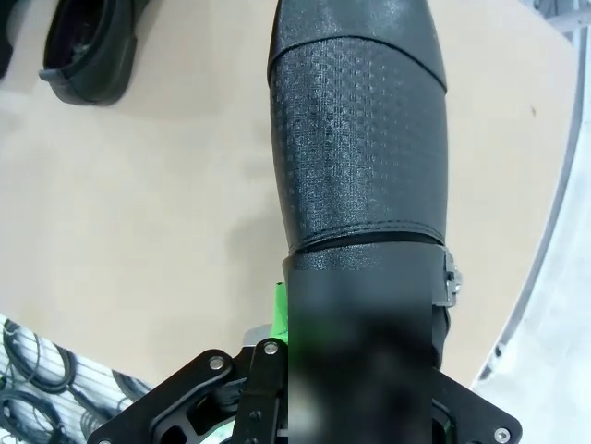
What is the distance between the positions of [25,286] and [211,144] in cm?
30.2

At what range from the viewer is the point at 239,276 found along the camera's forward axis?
332 mm

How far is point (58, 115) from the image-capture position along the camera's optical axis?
0.284m

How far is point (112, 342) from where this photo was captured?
34.0cm

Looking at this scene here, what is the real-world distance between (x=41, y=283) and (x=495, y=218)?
542 mm

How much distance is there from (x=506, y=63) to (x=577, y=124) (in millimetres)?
1152

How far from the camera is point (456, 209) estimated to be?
33.1cm

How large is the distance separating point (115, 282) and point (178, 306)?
7.6cm

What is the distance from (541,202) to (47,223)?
0.587 meters

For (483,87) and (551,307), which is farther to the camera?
(551,307)

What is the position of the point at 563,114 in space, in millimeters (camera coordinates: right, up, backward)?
(345, 150, -314)

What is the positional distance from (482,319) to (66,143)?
524 millimetres

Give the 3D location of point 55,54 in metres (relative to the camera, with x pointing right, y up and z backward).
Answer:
(-0.196, 0.144, -0.195)

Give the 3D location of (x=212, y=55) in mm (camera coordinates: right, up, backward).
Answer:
(-80, 168, -286)

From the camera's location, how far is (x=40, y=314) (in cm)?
32.8

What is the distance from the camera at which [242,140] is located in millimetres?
305

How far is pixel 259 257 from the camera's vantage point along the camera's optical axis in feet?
1.079

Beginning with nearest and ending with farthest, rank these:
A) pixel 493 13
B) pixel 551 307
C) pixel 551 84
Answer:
pixel 493 13 < pixel 551 84 < pixel 551 307

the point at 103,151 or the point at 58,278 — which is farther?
the point at 58,278

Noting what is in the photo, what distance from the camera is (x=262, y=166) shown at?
0.311 meters

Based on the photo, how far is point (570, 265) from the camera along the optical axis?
3.739ft

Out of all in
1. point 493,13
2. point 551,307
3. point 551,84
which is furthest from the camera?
point 551,307
